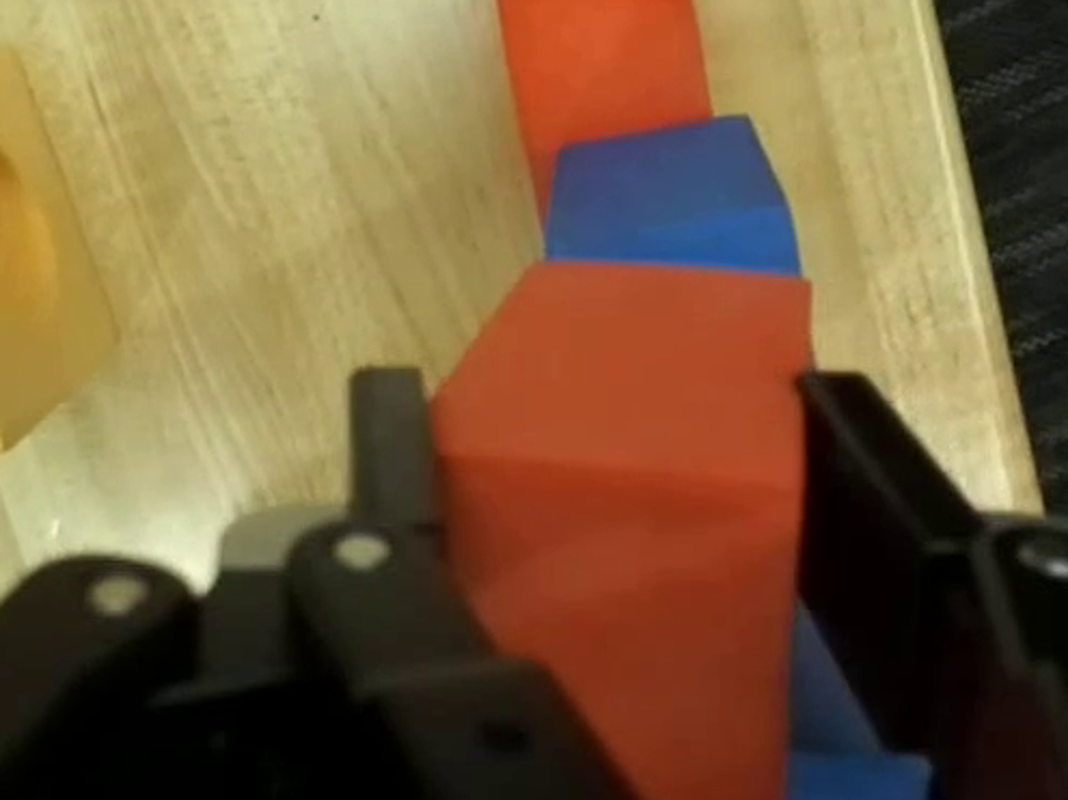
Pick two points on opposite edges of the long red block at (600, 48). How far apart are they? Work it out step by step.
True size ≈ 3.7 cm
Opposite edges: (508, 67), (698, 29)
Apparent size = √((698 − 508)² + (67 − 29)²) = 194 px
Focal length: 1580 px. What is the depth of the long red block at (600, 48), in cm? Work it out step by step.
Depth = focal length × true size / apparent size = 1580 × 3.7 / 194 = 30.1 cm
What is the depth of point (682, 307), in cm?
18.0
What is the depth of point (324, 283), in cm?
36.5
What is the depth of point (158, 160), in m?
0.364
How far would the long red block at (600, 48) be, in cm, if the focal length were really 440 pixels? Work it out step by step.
Depth = focal length × true size / apparent size = 440 × 3.7 / 194 = 8.4 cm
